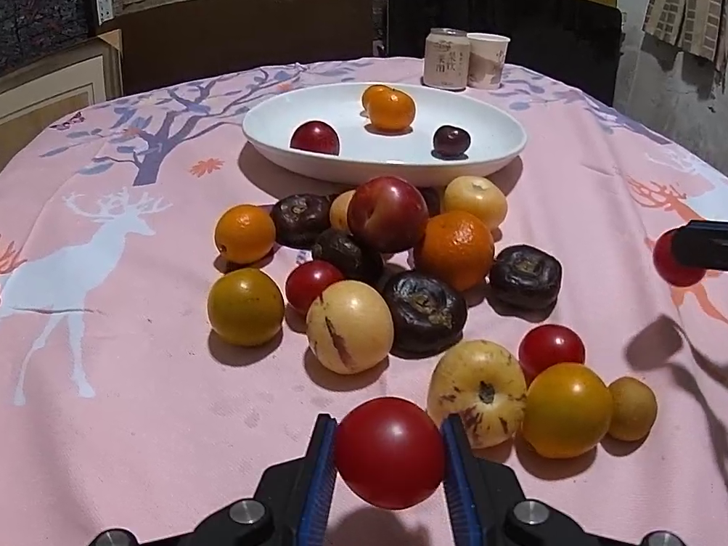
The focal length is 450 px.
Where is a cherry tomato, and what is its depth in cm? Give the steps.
Position in the image: (311, 277)
Opposite edges: (288, 301), (330, 263)
Size in the image = √((330 − 288)² + (301 − 263)²) = 57 px
True size ≈ 2.8 cm
Depth = focal length × true size / size in the image = 450 × 2.8 / 57 = 22.1 cm
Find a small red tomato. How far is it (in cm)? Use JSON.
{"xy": [387, 448], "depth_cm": 10.4}
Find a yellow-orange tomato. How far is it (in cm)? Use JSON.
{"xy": [391, 110], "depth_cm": 39.4}
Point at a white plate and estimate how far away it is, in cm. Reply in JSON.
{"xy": [358, 166], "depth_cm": 28.6}
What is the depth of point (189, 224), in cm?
29.1
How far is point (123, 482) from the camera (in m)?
0.146
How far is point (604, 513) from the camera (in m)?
0.147
